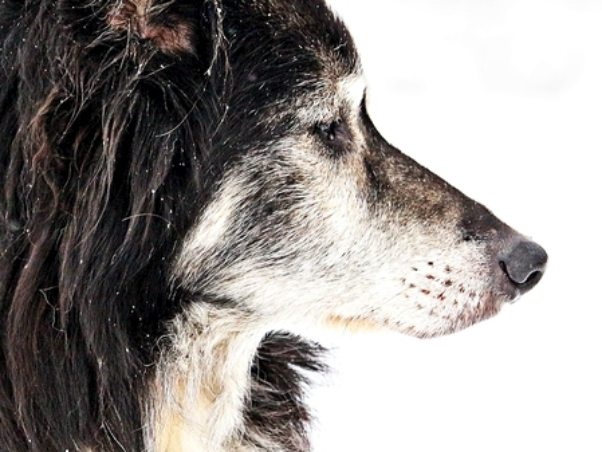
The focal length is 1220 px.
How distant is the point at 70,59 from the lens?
7.38 ft

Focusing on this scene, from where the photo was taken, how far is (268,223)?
8.29ft

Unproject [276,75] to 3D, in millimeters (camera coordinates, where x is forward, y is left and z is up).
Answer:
(2521, 50, 313)

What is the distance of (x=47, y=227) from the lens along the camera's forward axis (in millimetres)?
2328

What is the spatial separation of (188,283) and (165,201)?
19cm

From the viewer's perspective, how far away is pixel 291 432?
2.87m

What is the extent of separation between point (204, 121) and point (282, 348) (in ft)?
2.16

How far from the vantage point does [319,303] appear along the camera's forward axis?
264 cm

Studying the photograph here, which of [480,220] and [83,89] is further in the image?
[480,220]

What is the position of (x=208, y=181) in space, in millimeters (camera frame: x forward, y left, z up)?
(2439, 186, 89)

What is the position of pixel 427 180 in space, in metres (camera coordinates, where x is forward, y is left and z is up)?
(2.79, -0.29, 0.10)

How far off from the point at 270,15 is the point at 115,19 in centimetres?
40

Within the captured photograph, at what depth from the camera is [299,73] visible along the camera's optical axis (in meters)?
2.55

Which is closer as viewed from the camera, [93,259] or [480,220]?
[93,259]

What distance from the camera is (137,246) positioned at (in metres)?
2.38

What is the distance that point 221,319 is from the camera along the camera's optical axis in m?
2.55

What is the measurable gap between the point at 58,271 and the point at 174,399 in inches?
15.5

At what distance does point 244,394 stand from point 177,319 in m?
0.31

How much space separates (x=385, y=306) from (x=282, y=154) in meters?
0.43

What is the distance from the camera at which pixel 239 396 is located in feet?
8.85
